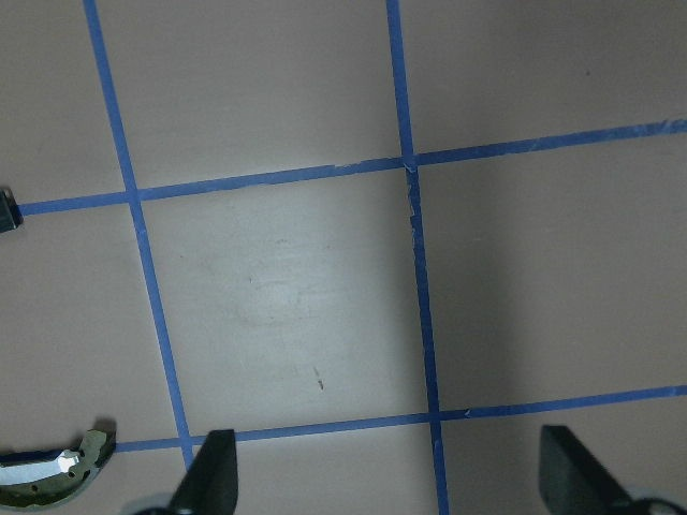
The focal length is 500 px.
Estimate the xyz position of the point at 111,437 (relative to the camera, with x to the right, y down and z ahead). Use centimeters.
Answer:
(-22.5, 17.0, 47.6)

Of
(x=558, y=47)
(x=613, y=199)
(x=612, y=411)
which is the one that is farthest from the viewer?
(x=612, y=411)

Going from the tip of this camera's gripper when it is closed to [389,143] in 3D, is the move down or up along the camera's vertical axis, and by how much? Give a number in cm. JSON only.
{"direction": "up", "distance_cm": 15.5}

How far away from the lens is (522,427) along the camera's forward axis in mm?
474

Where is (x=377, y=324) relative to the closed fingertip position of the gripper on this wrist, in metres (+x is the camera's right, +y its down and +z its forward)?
(0.016, 0.002, 0.294)

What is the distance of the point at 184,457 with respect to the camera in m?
0.490

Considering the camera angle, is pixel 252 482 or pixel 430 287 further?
pixel 252 482

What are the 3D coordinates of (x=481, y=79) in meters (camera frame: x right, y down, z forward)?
(0.110, -0.146, 0.405)

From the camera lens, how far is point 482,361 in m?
0.460

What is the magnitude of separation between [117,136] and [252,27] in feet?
0.480

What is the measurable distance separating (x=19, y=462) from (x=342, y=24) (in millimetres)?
493

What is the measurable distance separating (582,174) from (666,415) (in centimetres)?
24.7

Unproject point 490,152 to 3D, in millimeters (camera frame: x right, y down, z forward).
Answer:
(121, -90, 418)

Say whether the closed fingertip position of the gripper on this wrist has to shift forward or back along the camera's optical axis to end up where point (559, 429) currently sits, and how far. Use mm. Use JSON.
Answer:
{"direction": "back", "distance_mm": 21}

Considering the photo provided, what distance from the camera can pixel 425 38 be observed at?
1.310ft

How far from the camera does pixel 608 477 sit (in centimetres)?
11.4

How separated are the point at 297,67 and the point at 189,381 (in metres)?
0.301

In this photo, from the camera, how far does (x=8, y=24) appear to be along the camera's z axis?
0.403m

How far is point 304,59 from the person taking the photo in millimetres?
405

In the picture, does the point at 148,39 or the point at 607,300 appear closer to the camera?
the point at 148,39

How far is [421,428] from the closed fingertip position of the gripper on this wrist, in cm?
33.9

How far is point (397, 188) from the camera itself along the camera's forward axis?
42.6 centimetres

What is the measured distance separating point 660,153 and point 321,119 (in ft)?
0.934

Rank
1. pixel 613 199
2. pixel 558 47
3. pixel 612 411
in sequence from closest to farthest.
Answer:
pixel 558 47 → pixel 613 199 → pixel 612 411

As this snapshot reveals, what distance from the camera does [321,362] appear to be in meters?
0.464

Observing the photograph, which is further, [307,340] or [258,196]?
[307,340]

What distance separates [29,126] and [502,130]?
1.309 ft
